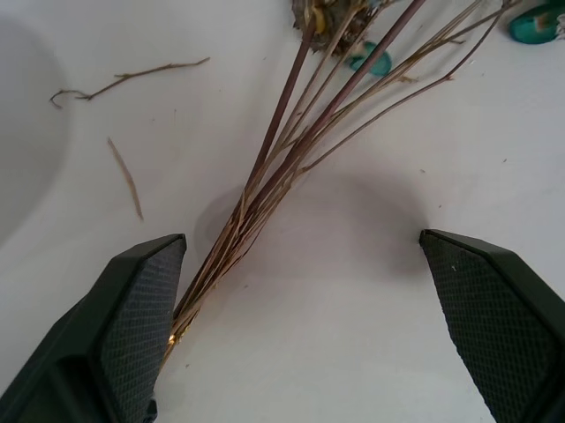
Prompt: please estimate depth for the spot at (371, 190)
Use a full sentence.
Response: The camera sees the spot at (371, 190) at a depth of 10.8 centimeters.

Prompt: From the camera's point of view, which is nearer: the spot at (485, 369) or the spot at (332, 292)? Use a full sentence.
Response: Of the spot at (485, 369) and the spot at (332, 292), the shallower in depth is the spot at (485, 369).

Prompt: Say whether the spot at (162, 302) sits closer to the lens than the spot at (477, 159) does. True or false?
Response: True.

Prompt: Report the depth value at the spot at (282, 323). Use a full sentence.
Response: Measured from the camera, the spot at (282, 323) is 10.8 centimeters away.

